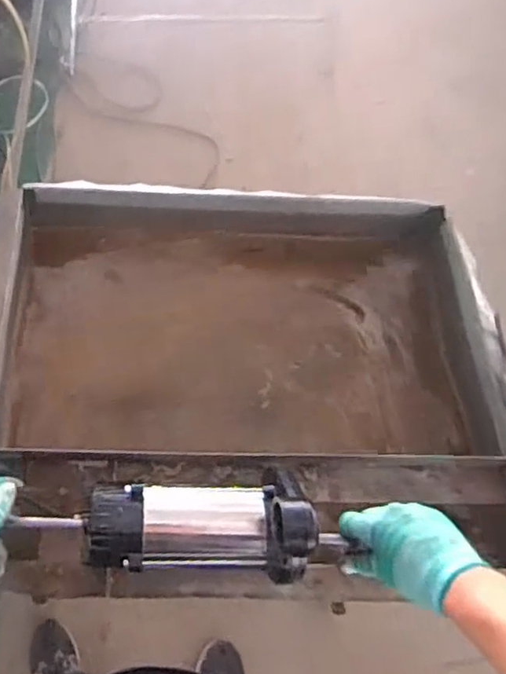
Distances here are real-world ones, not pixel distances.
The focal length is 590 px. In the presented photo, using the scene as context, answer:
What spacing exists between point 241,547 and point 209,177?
1410 millimetres

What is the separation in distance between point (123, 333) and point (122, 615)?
74.4 cm

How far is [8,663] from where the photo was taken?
1257 millimetres

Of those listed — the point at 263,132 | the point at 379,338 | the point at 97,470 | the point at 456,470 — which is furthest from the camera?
the point at 263,132

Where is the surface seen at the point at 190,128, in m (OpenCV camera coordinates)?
(-0.230, -0.753, 2.058)

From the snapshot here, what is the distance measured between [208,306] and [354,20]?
1.749 m

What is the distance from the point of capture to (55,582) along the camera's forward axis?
2.210ft

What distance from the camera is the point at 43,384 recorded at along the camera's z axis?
887mm

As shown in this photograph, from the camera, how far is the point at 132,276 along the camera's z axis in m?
0.978

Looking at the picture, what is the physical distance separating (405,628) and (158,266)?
3.163ft

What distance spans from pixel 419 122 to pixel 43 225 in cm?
171.4

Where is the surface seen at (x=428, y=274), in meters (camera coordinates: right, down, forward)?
(0.278, -0.108, 1.036)

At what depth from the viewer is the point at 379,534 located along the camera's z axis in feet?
2.144

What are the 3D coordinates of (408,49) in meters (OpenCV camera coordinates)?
(0.567, -1.090, 2.284)

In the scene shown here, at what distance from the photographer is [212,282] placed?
1.028m

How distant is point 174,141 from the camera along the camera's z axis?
2005 millimetres

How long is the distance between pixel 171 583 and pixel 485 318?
0.577m

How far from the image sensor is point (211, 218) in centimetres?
102.1

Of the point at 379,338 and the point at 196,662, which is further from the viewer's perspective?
the point at 196,662

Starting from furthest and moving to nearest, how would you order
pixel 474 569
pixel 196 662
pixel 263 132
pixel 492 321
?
pixel 263 132
pixel 196 662
pixel 492 321
pixel 474 569

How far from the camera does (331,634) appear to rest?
1438 mm

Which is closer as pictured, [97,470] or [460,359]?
[97,470]
